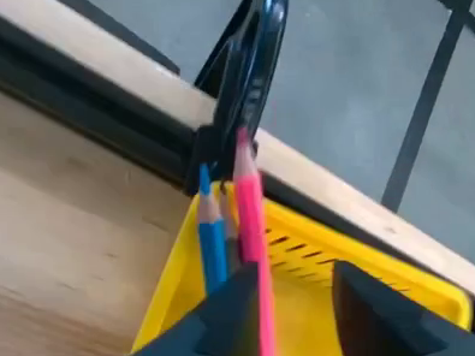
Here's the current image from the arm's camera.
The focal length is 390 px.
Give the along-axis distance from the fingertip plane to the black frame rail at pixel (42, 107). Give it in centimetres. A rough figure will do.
6
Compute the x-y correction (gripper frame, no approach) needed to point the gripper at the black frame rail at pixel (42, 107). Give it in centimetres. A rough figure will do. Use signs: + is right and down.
[-10, -4]
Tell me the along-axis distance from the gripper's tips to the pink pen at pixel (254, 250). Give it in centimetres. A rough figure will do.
1
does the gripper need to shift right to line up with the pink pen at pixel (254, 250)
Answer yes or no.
no
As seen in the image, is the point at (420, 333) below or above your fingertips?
below
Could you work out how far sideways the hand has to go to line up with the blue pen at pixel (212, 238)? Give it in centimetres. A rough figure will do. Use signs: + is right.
-3
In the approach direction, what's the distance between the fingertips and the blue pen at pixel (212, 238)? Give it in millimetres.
11
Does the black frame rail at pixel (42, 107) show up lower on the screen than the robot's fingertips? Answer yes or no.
no
